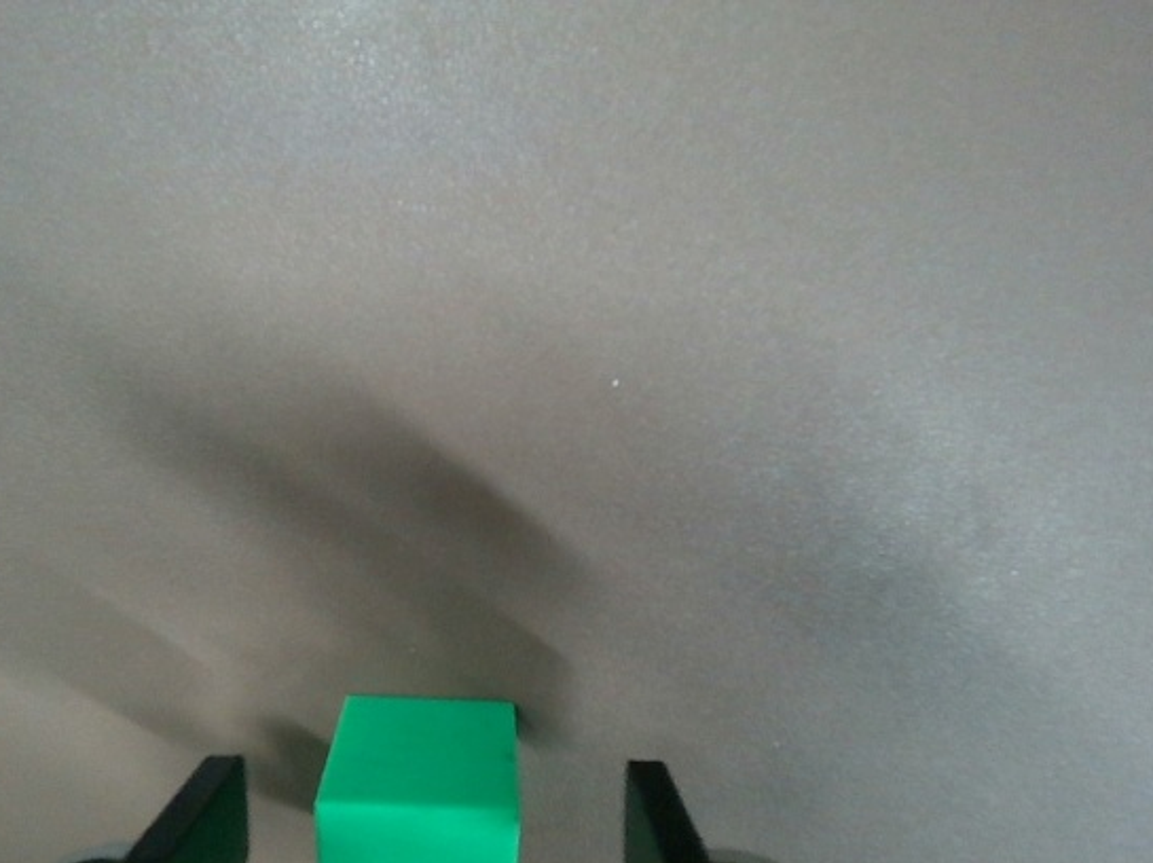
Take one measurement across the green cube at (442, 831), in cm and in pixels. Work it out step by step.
Physical size ≈ 3.0 cm
Edge pixels: (317, 828), (518, 834)
Size in the image = √((518 - 317)² + (834 - 828)²) = 201 px
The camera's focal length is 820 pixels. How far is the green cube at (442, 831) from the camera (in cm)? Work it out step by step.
Distance from the camera = focal length × physical size / size in the image = 820 × 3.0 / 201 = 12.2 cm
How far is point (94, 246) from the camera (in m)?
0.13
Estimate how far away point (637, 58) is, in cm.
12.2
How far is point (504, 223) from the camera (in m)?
0.13
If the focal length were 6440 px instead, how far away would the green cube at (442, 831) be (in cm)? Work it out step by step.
Distance from the camera = focal length × physical size / size in the image = 6440 × 3.0 / 201 = 96.1 cm
